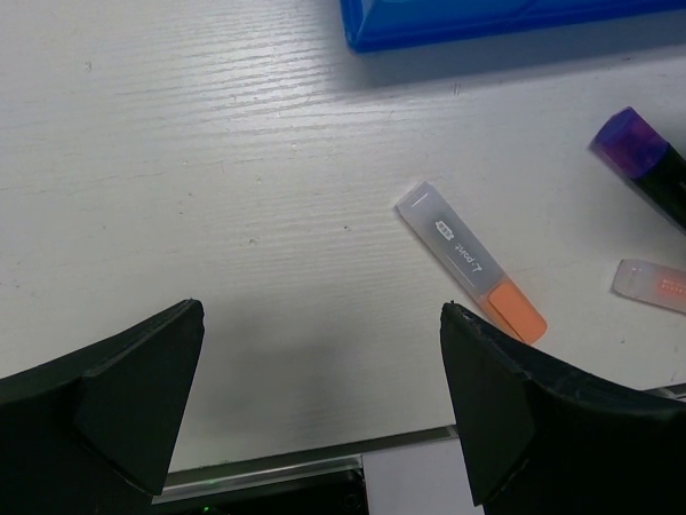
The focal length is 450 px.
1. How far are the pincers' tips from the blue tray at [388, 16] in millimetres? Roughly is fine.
132 millimeters
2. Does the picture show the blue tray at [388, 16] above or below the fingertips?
above
